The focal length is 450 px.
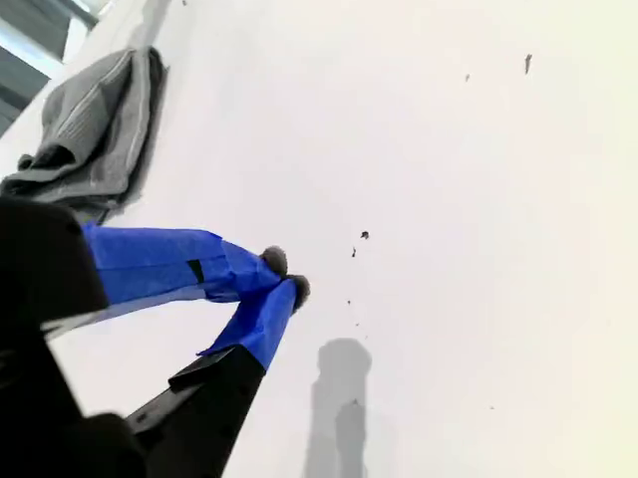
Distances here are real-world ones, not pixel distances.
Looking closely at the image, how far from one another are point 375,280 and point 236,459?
0.087 m

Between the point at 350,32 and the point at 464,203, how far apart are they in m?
0.154

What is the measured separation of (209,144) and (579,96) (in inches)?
8.84

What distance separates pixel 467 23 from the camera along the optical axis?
0.211 meters

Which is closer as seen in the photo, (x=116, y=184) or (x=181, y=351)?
(x=181, y=351)

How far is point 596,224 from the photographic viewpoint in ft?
0.446

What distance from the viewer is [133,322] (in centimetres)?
25.5

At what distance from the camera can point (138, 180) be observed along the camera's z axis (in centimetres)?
34.9

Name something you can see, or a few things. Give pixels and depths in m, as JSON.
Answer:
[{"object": "towel", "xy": [95, 130], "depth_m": 0.382}]

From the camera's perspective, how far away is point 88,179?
356 millimetres

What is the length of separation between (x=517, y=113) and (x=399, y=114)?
0.183ft

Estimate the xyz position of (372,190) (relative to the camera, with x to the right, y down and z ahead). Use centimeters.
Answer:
(2.2, -2.1, 19.8)

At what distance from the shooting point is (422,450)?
0.448 feet

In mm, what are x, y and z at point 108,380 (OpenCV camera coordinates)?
(-114, 76, 241)

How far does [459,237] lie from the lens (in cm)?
16.2

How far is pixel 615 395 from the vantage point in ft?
0.376

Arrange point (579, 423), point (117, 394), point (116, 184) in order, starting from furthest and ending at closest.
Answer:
point (116, 184)
point (117, 394)
point (579, 423)

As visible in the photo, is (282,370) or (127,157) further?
(127,157)
